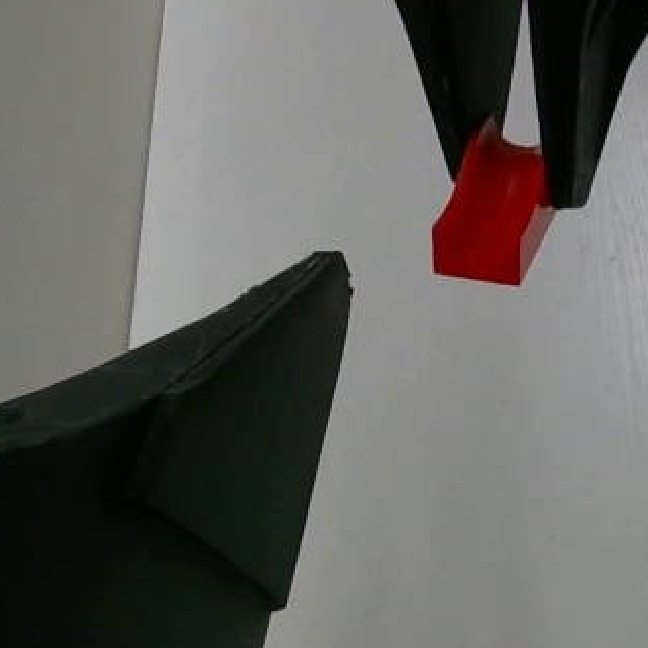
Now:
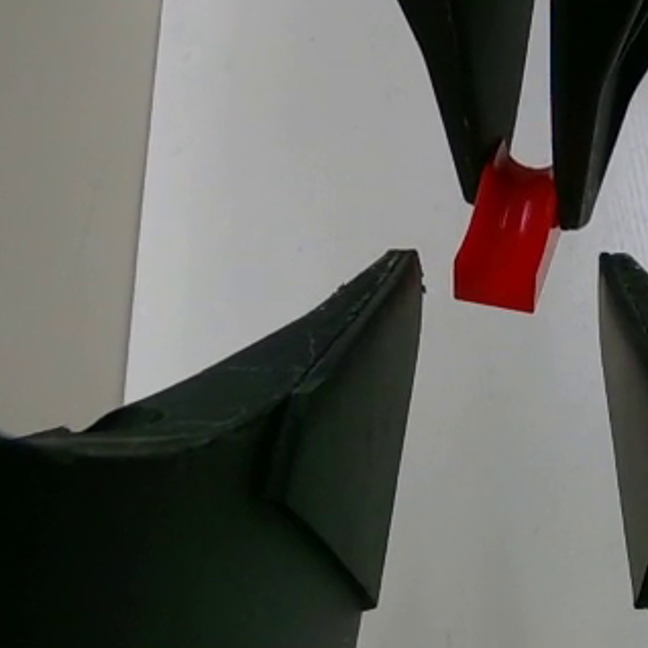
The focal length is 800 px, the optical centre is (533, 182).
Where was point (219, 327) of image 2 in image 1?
hidden
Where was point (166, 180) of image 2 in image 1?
[167, 186]
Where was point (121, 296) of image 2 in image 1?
[121, 303]
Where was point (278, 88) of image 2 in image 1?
[282, 92]
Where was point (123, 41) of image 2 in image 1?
[124, 46]
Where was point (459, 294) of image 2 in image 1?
moved
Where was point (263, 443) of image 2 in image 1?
on the gripper
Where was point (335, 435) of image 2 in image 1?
on the gripper
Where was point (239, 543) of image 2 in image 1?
on the gripper
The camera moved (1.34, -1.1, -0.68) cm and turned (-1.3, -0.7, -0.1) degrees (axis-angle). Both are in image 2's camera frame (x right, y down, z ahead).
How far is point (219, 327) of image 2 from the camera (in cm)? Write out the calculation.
In image 1: hidden, so can't triangulate
Estimated depth ≈ 59.2 cm
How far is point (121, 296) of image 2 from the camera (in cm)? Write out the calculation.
In image 1: (121, 303)
Lens distortion: small
With the camera's turn undone = (121, 303) rotated by (1.3, 0.7, 0.1) degrees = (134, 283)
Shift in x = 134 - 121 = 13 px
Pixels from centre = 134 - 533 = -399 px
Depth = (focal length × move right - pixels from centre × move ahead) / shift = (800 × 1.34 - (-399) × (-0.68)) / 13 = (1072 - 271.32) / 13 = 800.68 / 13 = 61.6 cm
